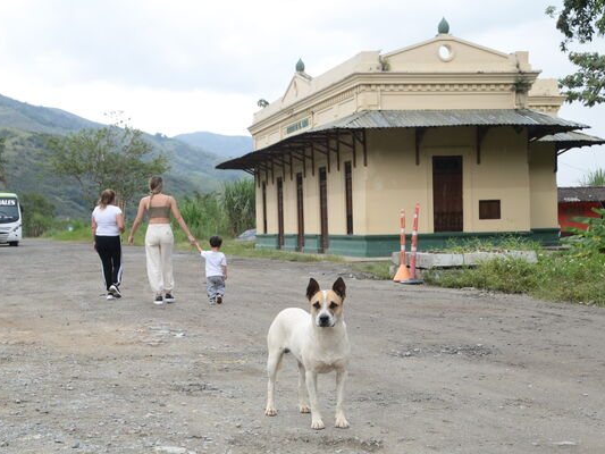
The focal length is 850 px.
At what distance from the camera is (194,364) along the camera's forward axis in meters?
7.43

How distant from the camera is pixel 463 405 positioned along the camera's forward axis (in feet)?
19.4

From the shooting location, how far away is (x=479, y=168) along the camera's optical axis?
82.4 feet

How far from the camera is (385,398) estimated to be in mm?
6124

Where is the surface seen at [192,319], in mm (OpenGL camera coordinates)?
(-1375, -1155, -10563)

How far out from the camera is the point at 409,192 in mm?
24709

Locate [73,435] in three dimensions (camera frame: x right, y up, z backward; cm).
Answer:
(-135, -123, -499)

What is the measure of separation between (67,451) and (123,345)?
388 cm

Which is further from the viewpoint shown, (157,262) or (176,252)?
(176,252)

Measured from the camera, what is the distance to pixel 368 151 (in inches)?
966

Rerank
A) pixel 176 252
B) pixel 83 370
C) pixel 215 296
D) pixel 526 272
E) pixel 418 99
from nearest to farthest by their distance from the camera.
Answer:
pixel 83 370, pixel 215 296, pixel 526 272, pixel 418 99, pixel 176 252

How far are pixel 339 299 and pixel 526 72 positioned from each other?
21526mm

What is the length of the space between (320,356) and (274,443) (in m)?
0.59

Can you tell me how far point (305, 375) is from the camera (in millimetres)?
5422

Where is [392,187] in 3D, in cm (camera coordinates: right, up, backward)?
(260, 114, -2463)

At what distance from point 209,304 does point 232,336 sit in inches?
123

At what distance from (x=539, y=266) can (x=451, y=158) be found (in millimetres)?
10716

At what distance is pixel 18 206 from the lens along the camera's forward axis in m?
46.3

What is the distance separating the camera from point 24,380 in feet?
21.8

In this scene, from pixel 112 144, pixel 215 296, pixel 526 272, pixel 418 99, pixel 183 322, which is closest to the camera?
pixel 183 322

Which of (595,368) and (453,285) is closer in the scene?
(595,368)

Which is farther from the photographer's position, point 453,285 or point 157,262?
point 453,285

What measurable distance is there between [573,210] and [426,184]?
13669 mm
